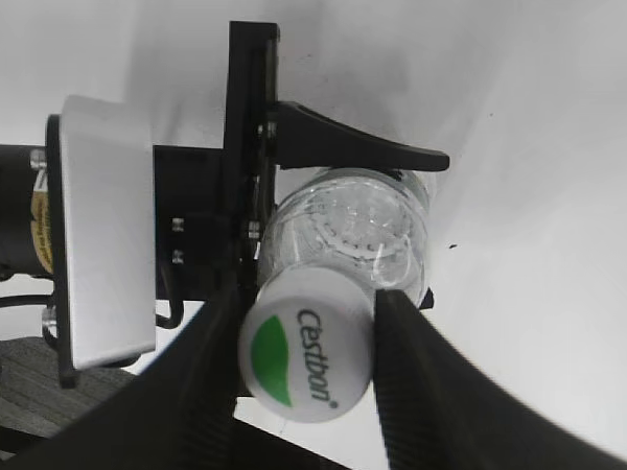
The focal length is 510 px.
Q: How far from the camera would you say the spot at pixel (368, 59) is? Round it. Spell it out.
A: twenty-six centimetres
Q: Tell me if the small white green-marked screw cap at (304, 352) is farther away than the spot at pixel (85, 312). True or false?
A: false
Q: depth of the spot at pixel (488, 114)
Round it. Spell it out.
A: twenty-five centimetres
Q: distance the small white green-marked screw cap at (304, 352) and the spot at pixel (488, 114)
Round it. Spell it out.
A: nineteen centimetres
